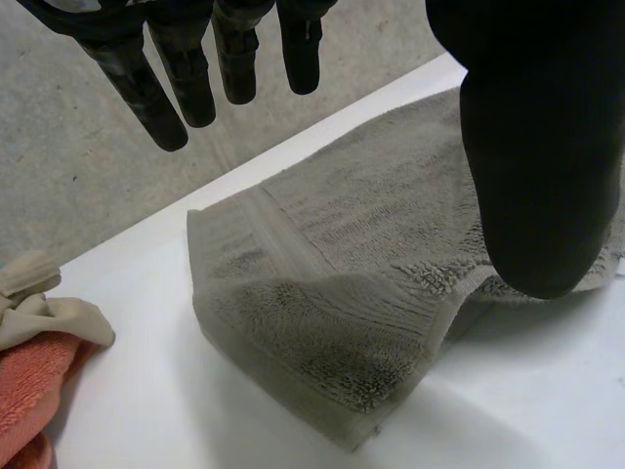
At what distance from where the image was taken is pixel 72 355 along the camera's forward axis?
0.259 m

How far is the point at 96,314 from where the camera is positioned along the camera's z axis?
0.931ft
